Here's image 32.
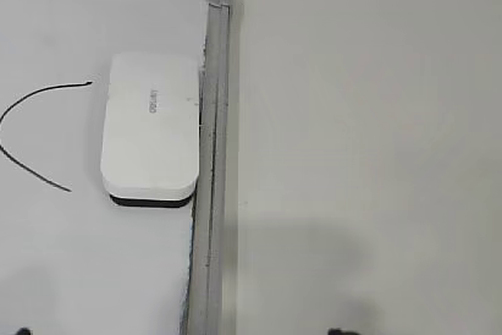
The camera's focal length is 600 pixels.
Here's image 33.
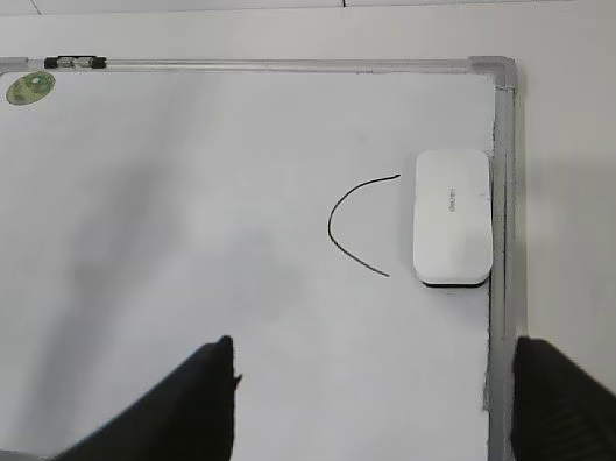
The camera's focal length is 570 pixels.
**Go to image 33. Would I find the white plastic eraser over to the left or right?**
right

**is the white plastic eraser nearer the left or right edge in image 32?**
left

